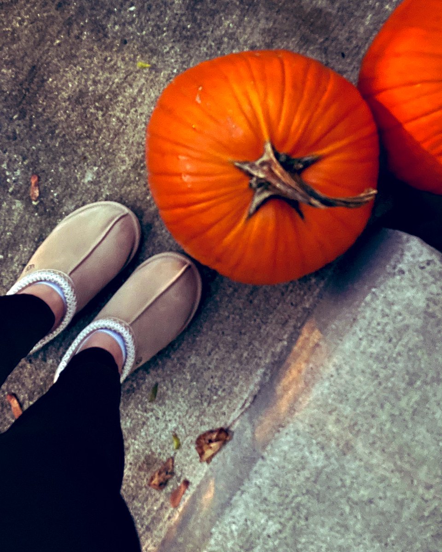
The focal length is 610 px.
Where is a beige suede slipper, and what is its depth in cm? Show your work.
Pixel: (83, 255)
Edge pixels: (31, 351), (127, 208)
Span in pixels = √((127 − 31)² + (351 − 208)²) = 172 px
True span ≈ 24.7 cm
Distance from the camera = focal length × true span / span in pixels = 610 × 24.7 / 172 = 87.6 cm
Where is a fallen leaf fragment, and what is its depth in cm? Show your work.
Pixel: (211, 443)
Edge pixels: (199, 455), (226, 429)
Span in pixels = √((226 − 199)² + (455 − 429)²) = 37 px
True span ≈ 5.1 cm
Distance from the camera = focal length × true span / span in pixels = 610 × 5.1 / 37 = 84.1 cm
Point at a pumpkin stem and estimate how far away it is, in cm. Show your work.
Pixel: (290, 182)
Edge pixels: (235, 166), (367, 202)
Span in pixels = √((367 − 235)² + (202 − 166)²) = 137 px
True span ≈ 13.6 cm
Distance from the camera = focal length × true span / span in pixels = 610 × 13.6 / 137 = 60.6 cm
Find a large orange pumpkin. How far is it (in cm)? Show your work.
Pixel: (262, 164)
Edge pixels: (172, 82), (350, 244)
Span in pixels = √((350 − 172)² + (244 − 82)²) = 241 px
True span ≈ 25.7 cm
Distance from the camera = focal length × true span / span in pixels = 610 × 25.7 / 241 = 65.0 cm
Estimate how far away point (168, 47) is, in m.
0.868
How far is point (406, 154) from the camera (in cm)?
70.6
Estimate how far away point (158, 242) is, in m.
0.890
